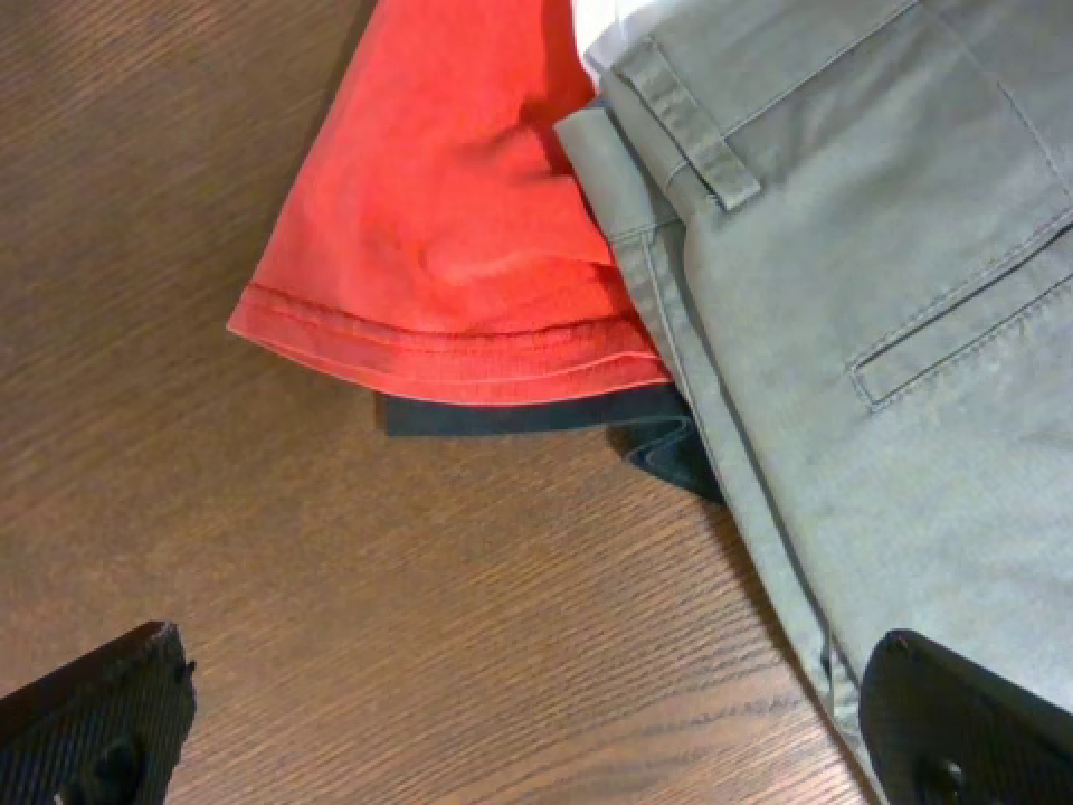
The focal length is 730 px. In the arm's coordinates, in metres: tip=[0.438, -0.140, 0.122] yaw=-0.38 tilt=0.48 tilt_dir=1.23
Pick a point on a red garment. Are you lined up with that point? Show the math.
Red garment: at (434, 289)
Where the gripper would land: (535, 532)
Error right in the picture ≈ -0.032 m
Error up in the picture ≈ 0.074 m
Picture right, in the arm's axes = (cos(yaw), sin(yaw)) = (cos(-0.38), sin(-0.38)) = (0.929, -0.371)
Picture up, in the arm's axes = (-sin(yaw), cos(yaw)) = (0.371, 0.929)
Move = error right × picture right + error up × picture up = -0.032 × (0.929, -0.371) + 0.074 × (0.371, 0.929) = (-0.002, 0.081) m
New position = tip + move = (0.438, -0.140) + (-0.002, 0.081) = (0.436, -0.059) m
Length of the move = √((-0.002)² + 0.081²) = 0.081 m
Lined up (within 0.02 m)? 0.081 ≥ 0.02, so no
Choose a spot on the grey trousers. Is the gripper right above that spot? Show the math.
Grey trousers: at (917, 188)
Where the gripper would land: (535, 532)
Error right in the picture ≈ 0.098 m
Error up in the picture ≈ 0.095 m
Picture right, in the arm's axes = (cos(yaw), sin(yaw)) = (cos(-0.38), sin(-0.38)) = (0.929, -0.371)
Picture up, in the arm's axes = (-sin(yaw), cos(yaw)) = (0.371, 0.929)
Move = error right × picture right + error up × picture up = 0.098 × (0.929, -0.371) + 0.095 × (0.371, 0.929) = (0.126, 0.052) m
New position = tip + move = (0.438, -0.140) + (0.126, 0.052) = (0.564, -0.088) m
Length of the move = √(0.126² + 0.052²) = 0.136 m
Lined up (within 0.02 m)? 0.136 ≥ 0.02, so no
